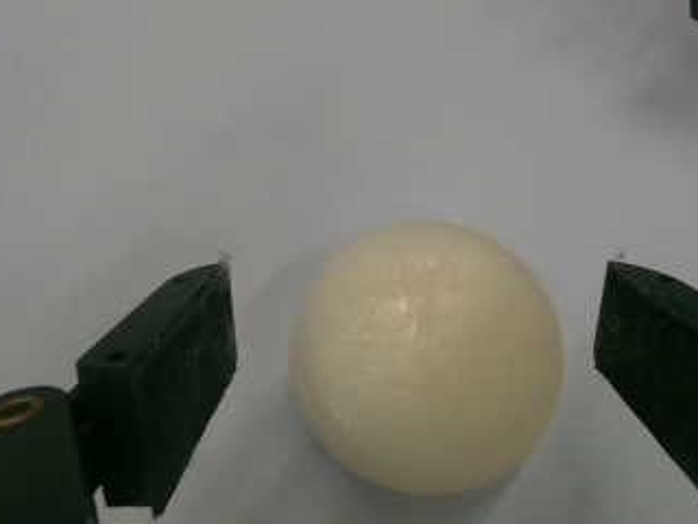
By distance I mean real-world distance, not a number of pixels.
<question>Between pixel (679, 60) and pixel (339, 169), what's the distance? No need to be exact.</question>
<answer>~15 cm</answer>
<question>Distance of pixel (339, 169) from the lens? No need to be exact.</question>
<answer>~17 cm</answer>
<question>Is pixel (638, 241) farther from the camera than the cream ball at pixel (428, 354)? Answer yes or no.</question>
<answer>yes</answer>
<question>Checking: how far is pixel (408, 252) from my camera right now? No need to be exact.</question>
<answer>~12 cm</answer>
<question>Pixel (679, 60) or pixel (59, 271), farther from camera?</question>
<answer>pixel (679, 60)</answer>
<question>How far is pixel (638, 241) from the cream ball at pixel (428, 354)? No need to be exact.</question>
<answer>~10 cm</answer>
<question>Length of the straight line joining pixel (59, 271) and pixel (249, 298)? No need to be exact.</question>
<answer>~6 cm</answer>
